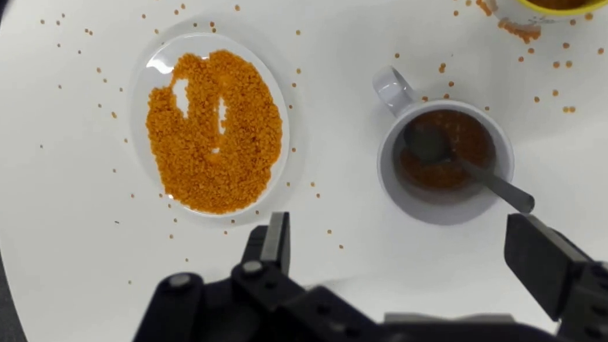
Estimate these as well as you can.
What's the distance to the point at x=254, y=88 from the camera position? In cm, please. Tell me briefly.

Maybe 39.6 cm.

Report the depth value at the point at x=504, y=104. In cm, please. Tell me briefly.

33.4 cm from the camera.

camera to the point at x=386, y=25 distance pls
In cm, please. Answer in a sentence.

It's about 35.4 cm away.

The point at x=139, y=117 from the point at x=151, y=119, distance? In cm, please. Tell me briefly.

1.4 cm or so.

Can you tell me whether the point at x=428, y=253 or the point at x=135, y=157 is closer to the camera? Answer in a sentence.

I'd say the point at x=428, y=253.

